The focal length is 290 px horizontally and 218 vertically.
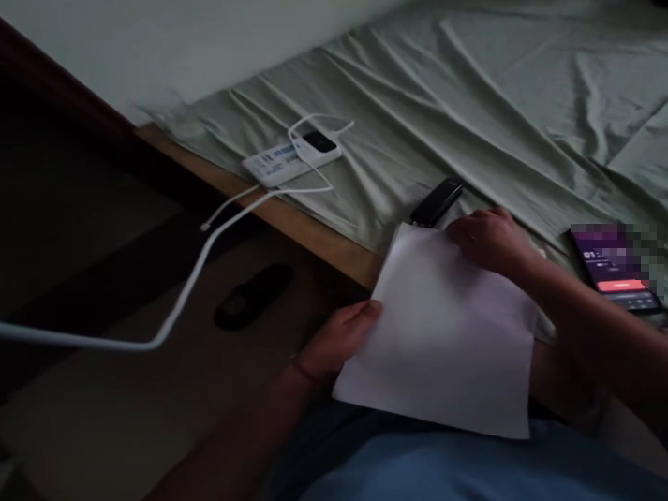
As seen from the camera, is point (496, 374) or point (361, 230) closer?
point (496, 374)

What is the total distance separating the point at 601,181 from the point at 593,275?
220 millimetres

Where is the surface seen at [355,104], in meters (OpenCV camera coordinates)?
(0.045, -0.360, 0.568)

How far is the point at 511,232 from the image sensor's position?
0.993 feet

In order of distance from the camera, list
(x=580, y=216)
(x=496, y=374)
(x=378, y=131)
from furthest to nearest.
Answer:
(x=378, y=131), (x=580, y=216), (x=496, y=374)

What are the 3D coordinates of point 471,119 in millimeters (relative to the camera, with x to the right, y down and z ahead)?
(247, -313, 497)

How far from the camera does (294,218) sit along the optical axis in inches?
18.58

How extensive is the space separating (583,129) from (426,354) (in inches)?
22.68

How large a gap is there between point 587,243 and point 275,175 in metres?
0.483

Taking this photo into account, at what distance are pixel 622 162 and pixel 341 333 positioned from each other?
568 millimetres

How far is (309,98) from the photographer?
601mm

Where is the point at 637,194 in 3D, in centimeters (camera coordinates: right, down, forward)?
(47.4, -12.0, 37.0)

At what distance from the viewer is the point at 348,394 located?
0.319m

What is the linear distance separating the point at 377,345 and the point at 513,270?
192 mm

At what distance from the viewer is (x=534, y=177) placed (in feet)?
1.390

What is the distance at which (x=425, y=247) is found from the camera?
1.238 feet

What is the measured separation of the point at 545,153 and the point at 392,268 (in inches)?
14.90

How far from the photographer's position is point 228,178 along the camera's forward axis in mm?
533

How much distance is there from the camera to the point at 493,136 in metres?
0.471

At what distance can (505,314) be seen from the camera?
322 millimetres

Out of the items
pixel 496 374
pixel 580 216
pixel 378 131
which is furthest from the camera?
pixel 378 131

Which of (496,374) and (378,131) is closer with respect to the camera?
(496,374)
